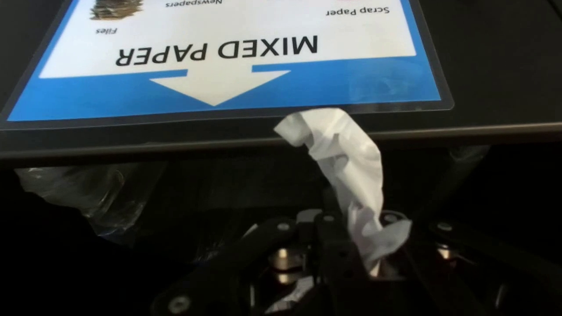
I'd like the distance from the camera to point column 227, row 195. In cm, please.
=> Its depth is about 60cm.
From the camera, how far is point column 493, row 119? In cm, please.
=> I'd estimate 19cm.
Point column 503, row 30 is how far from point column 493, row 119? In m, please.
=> 0.08m or so.
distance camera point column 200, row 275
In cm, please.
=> 9cm from the camera.
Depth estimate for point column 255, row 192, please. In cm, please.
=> Close to 60cm.
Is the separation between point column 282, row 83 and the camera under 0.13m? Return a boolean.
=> False
